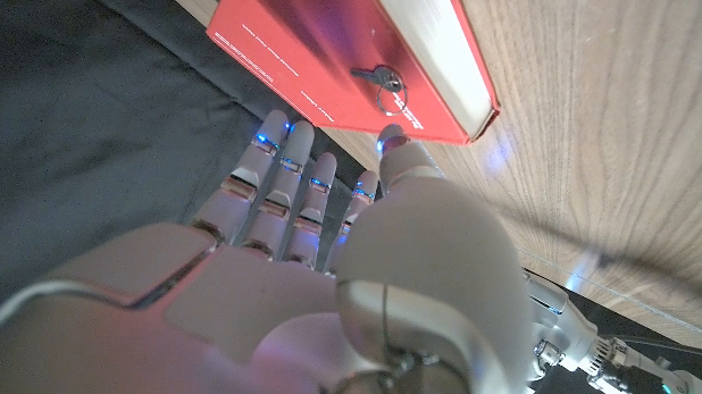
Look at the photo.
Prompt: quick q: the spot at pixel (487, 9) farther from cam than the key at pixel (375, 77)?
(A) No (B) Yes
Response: A

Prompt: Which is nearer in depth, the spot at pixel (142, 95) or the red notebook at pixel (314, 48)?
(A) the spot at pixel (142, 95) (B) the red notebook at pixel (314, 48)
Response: B

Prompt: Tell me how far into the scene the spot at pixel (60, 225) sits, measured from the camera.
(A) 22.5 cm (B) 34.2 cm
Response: B

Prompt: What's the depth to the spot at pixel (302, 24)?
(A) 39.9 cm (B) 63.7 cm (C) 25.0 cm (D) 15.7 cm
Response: D

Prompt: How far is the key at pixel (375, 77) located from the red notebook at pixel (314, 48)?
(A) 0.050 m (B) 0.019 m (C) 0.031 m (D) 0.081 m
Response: A

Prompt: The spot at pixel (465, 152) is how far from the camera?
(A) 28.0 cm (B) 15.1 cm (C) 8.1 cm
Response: A

